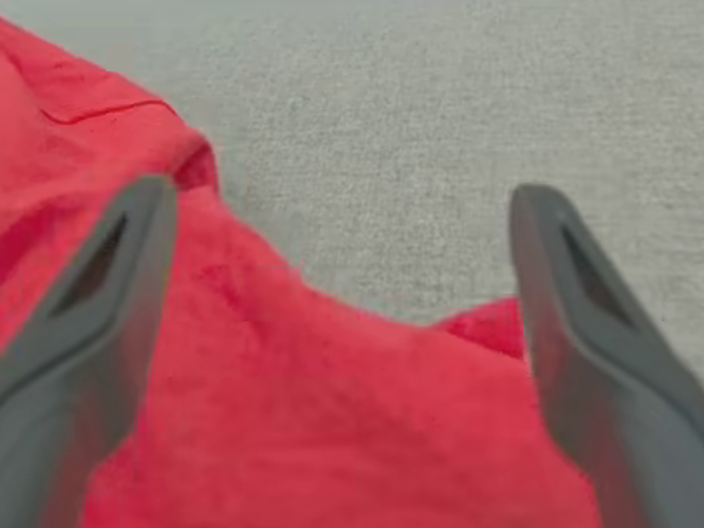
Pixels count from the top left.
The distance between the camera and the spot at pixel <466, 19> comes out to 36.1 cm.
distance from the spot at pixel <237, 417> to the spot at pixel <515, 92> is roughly 16.9 cm
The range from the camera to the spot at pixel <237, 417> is 18.6 cm.
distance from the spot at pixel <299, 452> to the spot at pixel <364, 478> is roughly 1.4 cm
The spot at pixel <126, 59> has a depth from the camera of 38.2 cm.
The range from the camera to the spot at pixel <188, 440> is 18.4 cm.
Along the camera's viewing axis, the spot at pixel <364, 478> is 17.9 cm out.
